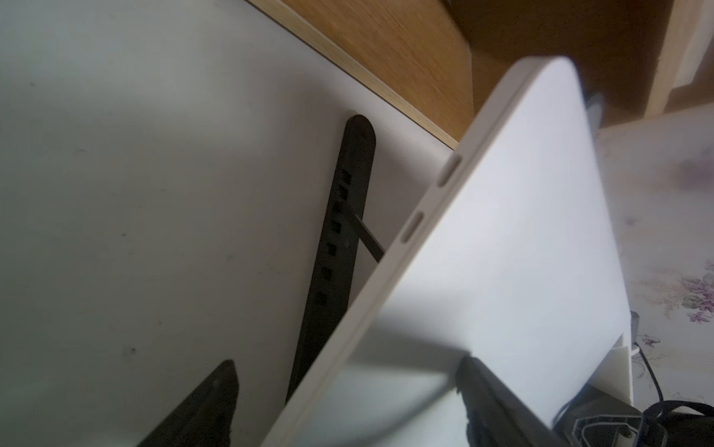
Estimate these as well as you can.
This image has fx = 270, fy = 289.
(1) What's the z-distance of the spot at pixel column 162, row 414 from the camera, in cm? Roughly is fine.
Solution: 10 cm
(2) camera to the spot at pixel column 88, row 175 distance pls
Report lengths in cm. Roughly is fine.
Solution: 9 cm
(3) Please determine whether the spot at pixel column 148, row 57 is closer to the camera than the spot at pixel column 470, row 310. True or false?
Solution: False
